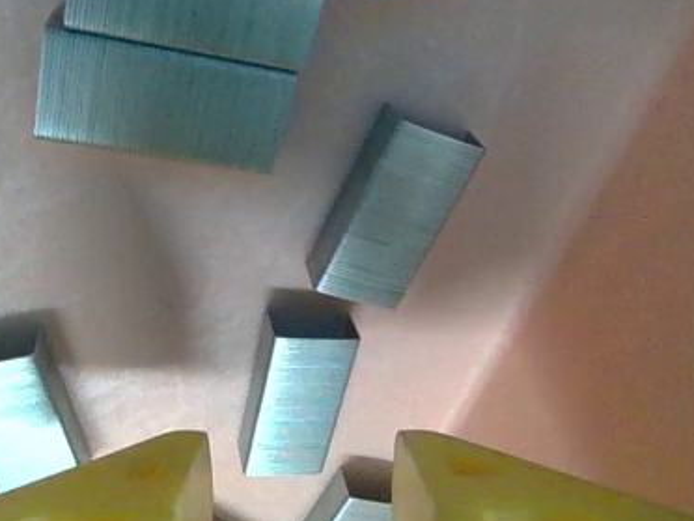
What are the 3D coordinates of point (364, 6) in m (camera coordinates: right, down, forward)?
(0.002, -0.028, 0.080)

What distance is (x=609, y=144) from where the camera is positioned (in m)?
0.10

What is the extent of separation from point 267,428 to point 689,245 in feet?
0.20

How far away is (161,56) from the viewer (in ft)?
0.25

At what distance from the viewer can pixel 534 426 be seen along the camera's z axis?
0.11 m

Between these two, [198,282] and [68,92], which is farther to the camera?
[198,282]

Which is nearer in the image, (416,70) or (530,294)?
(416,70)

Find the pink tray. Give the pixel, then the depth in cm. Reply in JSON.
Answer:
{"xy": [663, 301], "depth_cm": 9.3}

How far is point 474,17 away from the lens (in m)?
0.08

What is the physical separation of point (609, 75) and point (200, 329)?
0.06m

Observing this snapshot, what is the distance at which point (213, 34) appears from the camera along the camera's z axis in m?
0.07

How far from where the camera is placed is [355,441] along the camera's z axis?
0.12 meters

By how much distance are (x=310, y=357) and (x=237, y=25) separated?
4.8 cm

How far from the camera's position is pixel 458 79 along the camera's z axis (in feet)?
0.29

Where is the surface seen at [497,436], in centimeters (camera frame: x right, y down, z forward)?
(2.3, 2.6, 11.6)

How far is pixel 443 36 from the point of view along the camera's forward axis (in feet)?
0.28

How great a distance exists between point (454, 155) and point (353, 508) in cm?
6.4
